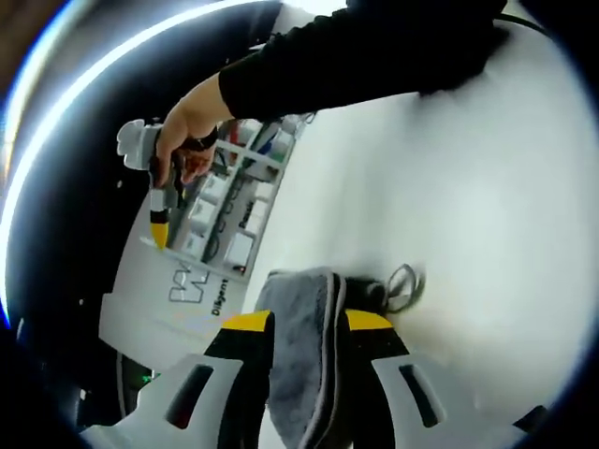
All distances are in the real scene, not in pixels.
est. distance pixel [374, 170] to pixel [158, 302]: 297.3 centimetres.
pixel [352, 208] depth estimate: 23.2 centimetres.
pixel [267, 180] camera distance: 314.3 centimetres.
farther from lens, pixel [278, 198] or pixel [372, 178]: Pixel [278, 198].
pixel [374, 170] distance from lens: 20.7 centimetres.
